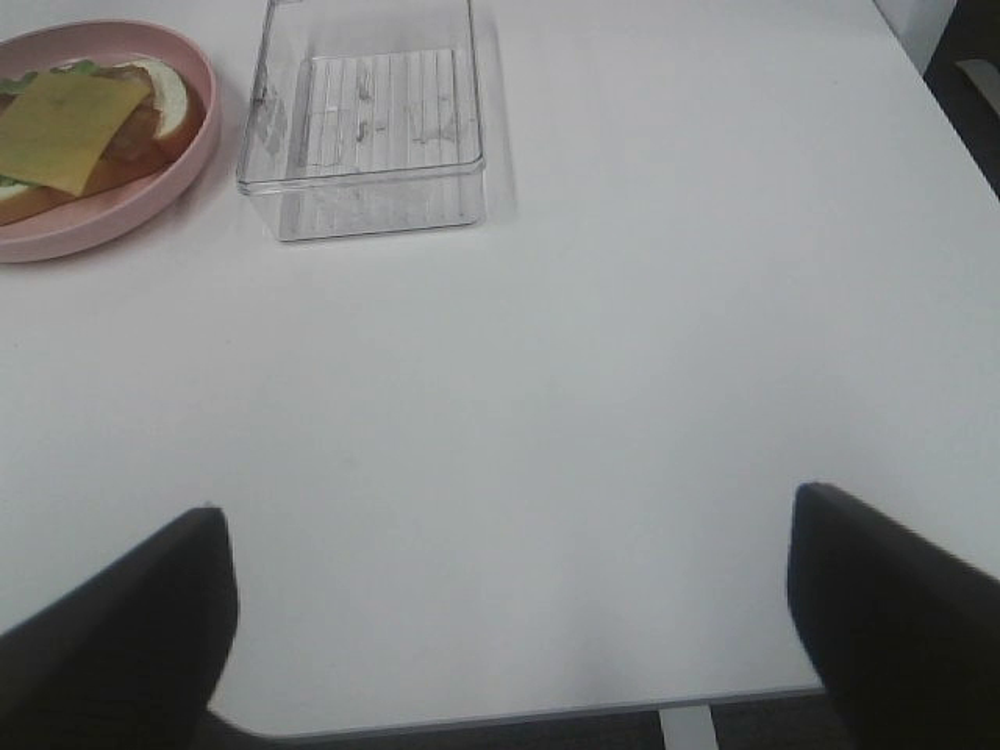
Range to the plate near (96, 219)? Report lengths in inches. about 17.0 inches
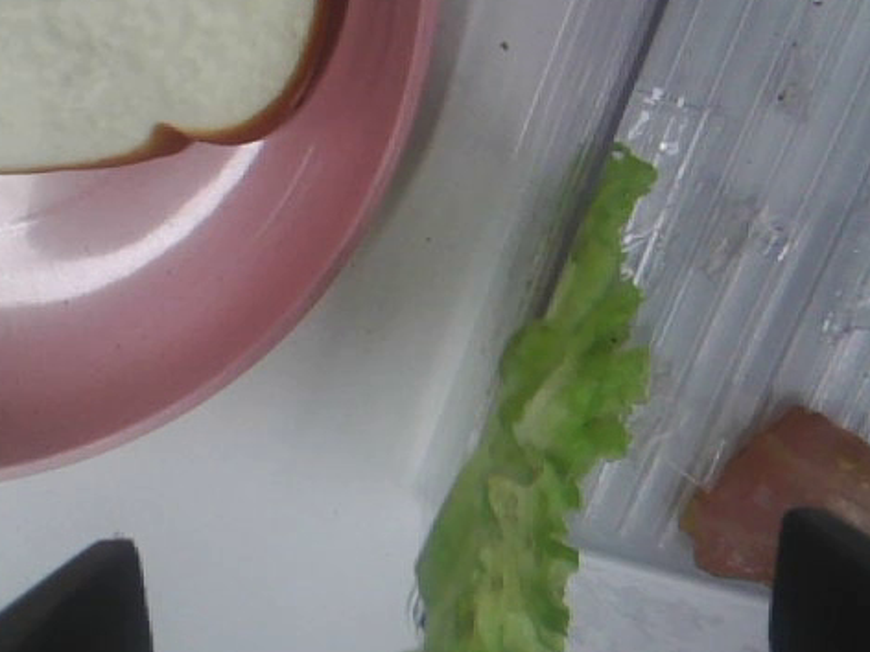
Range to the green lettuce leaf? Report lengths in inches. about 8.6 inches
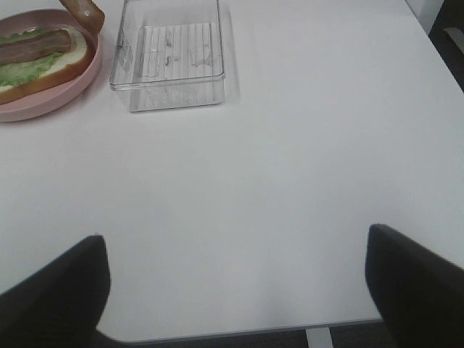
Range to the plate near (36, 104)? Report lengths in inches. about 16.9 inches
